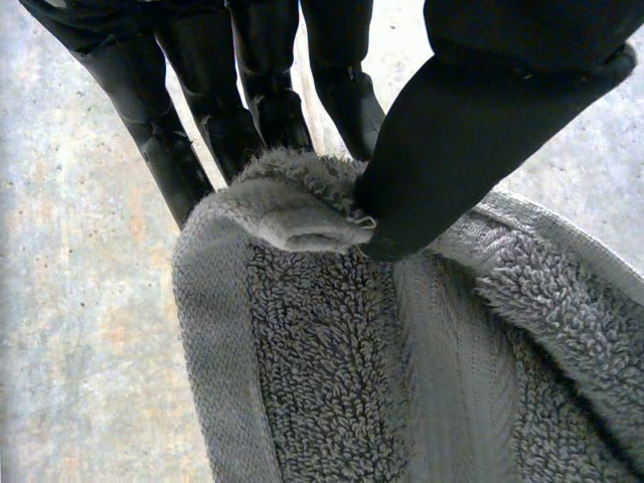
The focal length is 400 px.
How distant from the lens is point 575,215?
0.821 m

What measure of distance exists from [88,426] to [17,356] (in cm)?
15.7

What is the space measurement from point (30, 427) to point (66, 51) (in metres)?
0.649

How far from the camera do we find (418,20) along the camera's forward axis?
2.713 feet

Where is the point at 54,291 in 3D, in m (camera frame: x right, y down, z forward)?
(-0.442, 0.077, 0.645)

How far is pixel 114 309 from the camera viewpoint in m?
0.653

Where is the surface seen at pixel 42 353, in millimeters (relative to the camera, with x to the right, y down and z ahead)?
(-448, 174, 625)

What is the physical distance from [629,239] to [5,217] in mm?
1193

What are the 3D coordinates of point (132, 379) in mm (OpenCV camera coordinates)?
(-309, 219, 636)

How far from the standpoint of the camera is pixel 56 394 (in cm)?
61.7

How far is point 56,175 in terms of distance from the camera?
680 mm

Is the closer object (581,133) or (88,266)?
(88,266)

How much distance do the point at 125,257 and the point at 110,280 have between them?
0.148 feet

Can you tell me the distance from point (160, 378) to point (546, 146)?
0.883 metres

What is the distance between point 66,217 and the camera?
66.9cm

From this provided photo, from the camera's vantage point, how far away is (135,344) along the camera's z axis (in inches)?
25.47

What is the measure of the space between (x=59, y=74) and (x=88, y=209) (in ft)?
0.860

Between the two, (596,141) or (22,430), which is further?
(596,141)

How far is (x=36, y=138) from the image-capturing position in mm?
687

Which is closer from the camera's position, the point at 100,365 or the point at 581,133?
the point at 100,365

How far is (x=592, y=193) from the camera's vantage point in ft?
2.742
